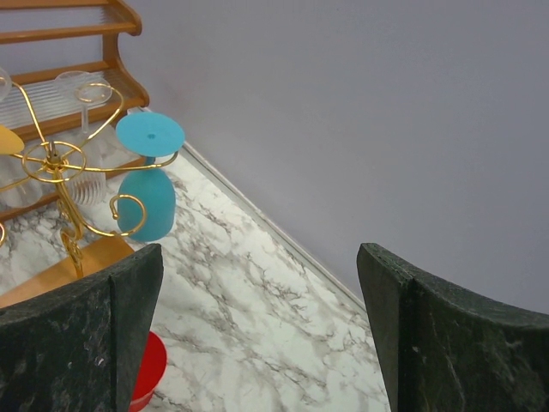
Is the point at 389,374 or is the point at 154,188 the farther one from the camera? point at 154,188
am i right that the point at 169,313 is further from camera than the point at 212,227 nope
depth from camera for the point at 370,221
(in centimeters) 67.8
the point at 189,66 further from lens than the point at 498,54 yep
